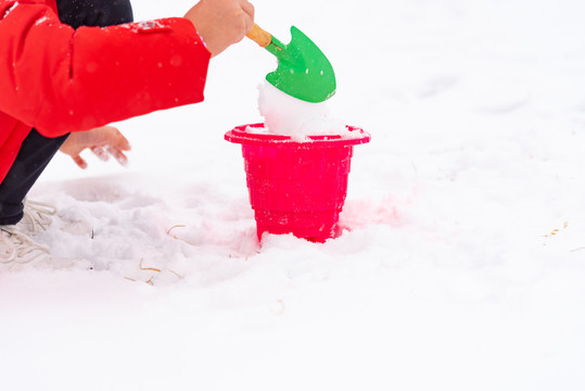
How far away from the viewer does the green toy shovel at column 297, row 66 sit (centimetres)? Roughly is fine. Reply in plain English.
The z-distance from the camera to the green toy shovel at column 297, row 66 is 116cm.

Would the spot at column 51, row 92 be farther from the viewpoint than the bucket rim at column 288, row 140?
no

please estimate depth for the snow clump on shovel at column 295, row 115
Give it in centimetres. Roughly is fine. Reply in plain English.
Along the camera's viewing axis, the snow clump on shovel at column 295, row 115 is 115cm out.

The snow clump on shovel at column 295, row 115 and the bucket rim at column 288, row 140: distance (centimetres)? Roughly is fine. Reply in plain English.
The snow clump on shovel at column 295, row 115 and the bucket rim at column 288, row 140 are 6cm apart.

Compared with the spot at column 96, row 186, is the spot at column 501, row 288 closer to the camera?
yes

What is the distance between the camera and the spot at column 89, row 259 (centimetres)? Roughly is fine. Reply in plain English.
The distance from the camera to the spot at column 89, row 259 is 110cm.

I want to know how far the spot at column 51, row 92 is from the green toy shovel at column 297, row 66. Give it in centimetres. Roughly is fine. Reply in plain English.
A string stretched from the spot at column 51, row 92 to the green toy shovel at column 297, row 66 would measure 37cm.

